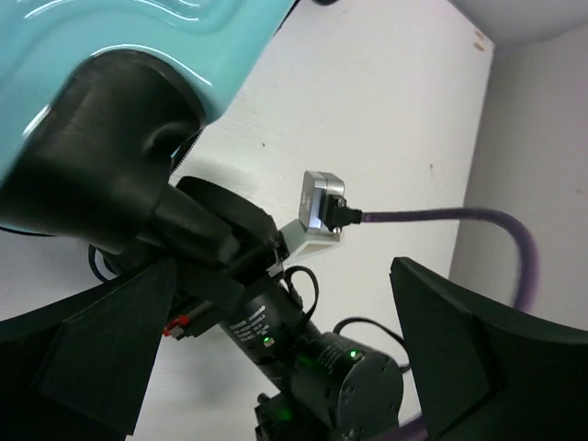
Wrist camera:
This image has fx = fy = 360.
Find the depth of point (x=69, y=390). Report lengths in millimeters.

About 81 millimeters

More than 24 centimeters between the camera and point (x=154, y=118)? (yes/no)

No

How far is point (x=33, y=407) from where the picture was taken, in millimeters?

About 71 millimeters

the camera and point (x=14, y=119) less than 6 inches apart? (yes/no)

Yes

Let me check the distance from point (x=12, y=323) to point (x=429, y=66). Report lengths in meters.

About 0.574 meters

